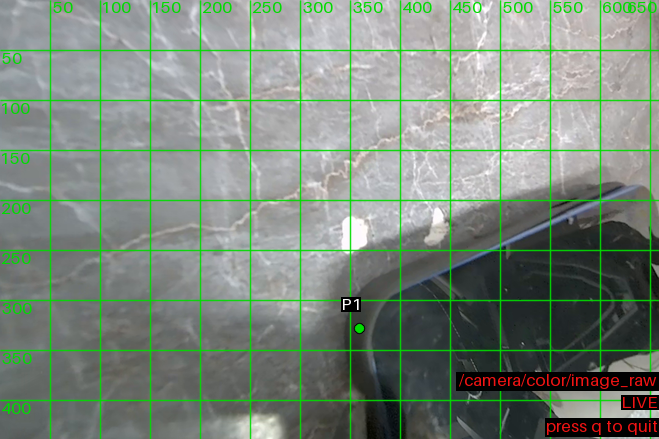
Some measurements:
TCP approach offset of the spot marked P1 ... 0.014 metres.
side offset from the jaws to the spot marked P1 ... 0.006 metres to the left.
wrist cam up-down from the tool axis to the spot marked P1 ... 0.014 metres up.
